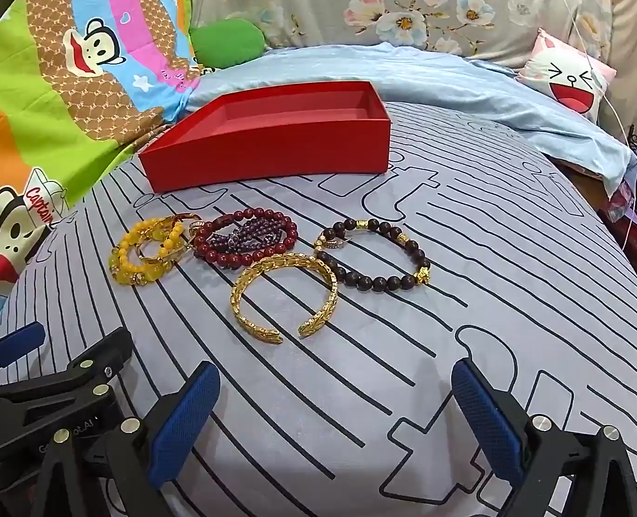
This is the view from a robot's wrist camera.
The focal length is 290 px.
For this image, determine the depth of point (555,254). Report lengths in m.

About 0.161 m.

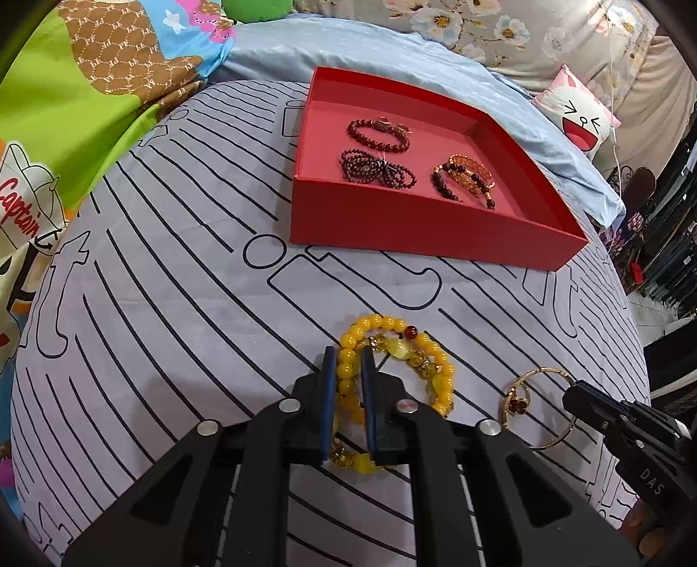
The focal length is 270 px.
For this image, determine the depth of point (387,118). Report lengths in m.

About 0.282 m.

